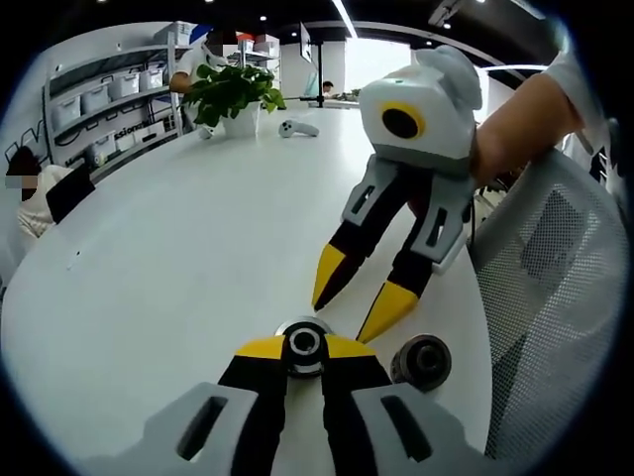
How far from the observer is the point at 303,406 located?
103mm

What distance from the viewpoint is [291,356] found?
4.56 inches

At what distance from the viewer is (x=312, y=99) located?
1.628 m

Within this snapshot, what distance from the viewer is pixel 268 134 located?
0.657 metres

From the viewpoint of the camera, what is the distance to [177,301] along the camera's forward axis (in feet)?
0.521

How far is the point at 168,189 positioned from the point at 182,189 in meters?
0.045

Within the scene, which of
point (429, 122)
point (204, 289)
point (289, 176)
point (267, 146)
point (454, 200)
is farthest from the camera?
point (267, 146)

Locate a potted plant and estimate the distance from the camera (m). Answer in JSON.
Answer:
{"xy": [233, 93], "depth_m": 0.511}

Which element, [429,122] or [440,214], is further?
[440,214]

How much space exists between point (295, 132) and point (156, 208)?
0.528m

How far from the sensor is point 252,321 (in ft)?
0.496

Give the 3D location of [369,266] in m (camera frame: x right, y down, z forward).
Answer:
(0.054, 0.024, 0.197)

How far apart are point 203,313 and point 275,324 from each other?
0.064 m

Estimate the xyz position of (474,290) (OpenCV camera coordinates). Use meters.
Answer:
(0.169, 0.051, 0.169)

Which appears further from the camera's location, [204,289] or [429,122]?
[204,289]

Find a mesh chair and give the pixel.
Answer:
(555, 297)

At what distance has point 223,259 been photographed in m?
0.202

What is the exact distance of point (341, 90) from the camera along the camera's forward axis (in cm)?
398.3

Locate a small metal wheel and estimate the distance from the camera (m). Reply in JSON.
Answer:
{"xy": [303, 340], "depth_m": 0.128}

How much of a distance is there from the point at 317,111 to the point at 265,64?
10.973 ft
